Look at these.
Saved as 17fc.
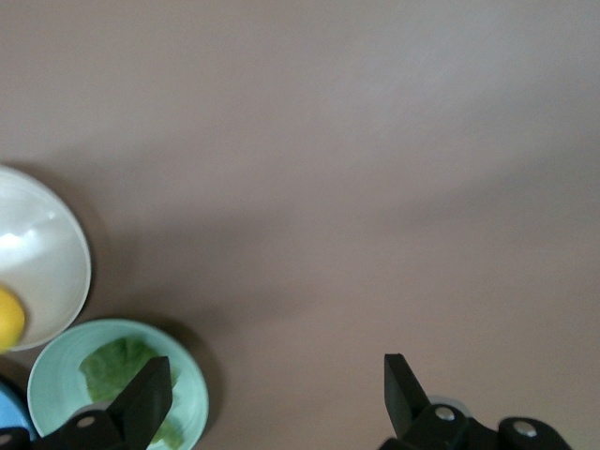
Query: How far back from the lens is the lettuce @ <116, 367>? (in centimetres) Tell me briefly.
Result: 39.5 cm from the camera.
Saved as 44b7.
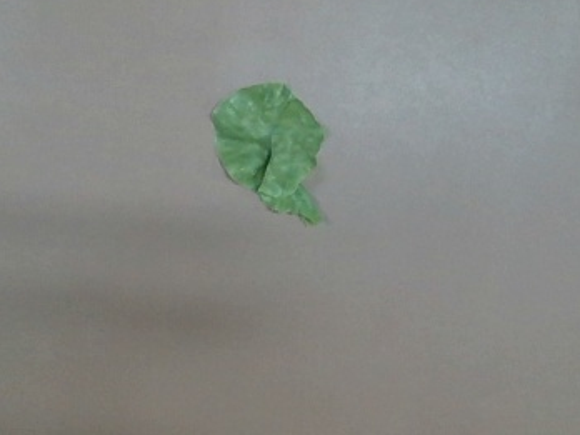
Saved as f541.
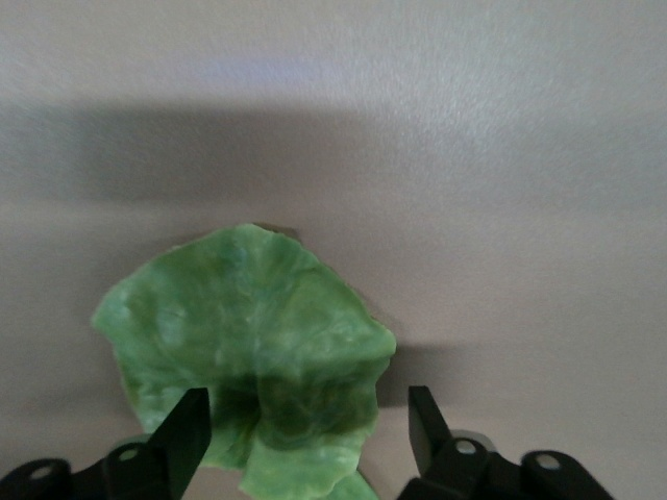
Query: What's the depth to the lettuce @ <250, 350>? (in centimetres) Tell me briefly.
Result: Approximately 13.0 cm.
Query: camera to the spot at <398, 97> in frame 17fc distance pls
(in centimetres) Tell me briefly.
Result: I'd estimate 36.8 cm.
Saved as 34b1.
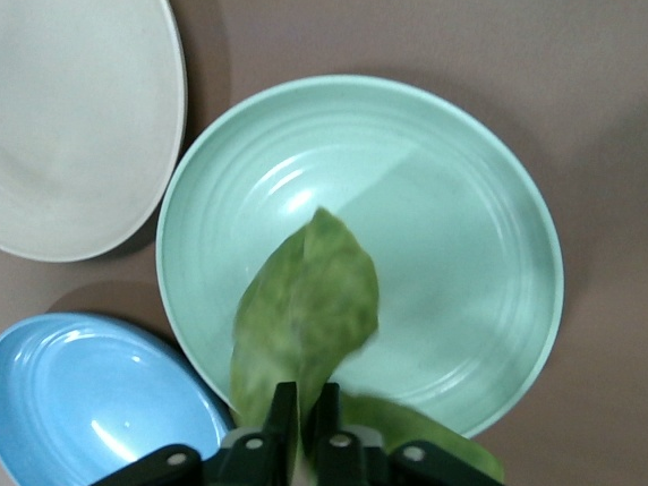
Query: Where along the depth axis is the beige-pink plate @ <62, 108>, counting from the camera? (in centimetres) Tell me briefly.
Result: Approximately 23.8 cm.
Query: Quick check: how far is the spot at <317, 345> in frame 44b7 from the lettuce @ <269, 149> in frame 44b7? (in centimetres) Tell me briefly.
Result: Somewhere around 20.5 cm.
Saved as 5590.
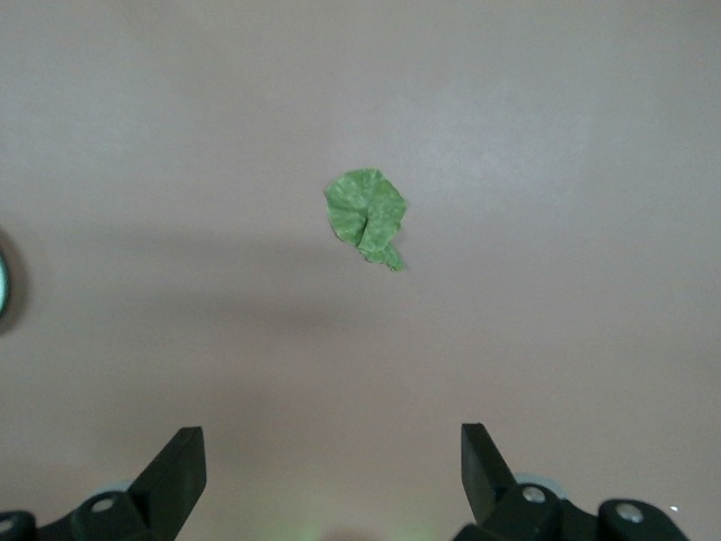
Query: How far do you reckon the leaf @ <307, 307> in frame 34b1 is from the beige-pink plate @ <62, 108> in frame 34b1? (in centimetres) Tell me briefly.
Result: The distance is about 18.7 cm.
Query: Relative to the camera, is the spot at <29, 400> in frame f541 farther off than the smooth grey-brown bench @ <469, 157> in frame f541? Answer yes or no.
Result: Yes.
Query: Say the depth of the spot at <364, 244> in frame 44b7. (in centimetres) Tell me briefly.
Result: About 64.4 cm.
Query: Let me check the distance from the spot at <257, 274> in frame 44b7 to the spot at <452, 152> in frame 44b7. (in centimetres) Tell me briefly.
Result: Roughly 22.5 cm.
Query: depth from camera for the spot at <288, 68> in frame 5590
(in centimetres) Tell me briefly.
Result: 55.8 cm, roughly.
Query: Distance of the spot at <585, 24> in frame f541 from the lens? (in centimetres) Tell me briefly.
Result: About 12.4 cm.
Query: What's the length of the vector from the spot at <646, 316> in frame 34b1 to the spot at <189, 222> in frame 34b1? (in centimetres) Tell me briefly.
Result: ~22.3 cm
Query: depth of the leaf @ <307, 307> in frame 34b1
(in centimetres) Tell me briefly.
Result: It's 14.9 cm away.
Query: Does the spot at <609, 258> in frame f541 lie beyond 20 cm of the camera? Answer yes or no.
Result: No.
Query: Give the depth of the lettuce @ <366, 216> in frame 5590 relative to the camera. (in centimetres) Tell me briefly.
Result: That's 58.6 cm.
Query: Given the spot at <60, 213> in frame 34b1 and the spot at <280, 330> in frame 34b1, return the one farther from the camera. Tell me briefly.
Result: The spot at <60, 213> in frame 34b1.
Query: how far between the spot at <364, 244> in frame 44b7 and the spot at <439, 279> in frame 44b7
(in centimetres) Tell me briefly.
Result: Best guess: 8.3 cm.
